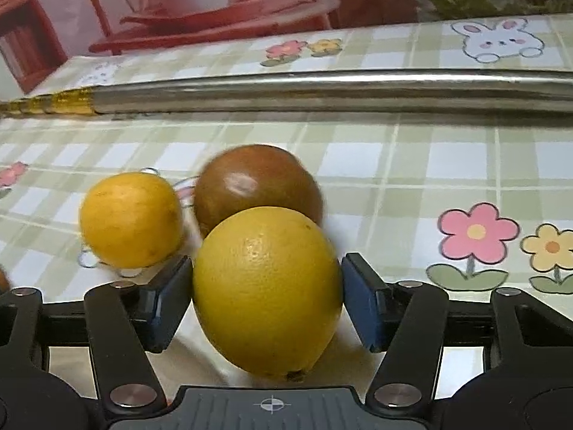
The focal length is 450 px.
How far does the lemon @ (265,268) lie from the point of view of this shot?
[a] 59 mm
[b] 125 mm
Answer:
b
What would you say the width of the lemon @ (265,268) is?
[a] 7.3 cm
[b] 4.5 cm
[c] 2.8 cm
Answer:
b
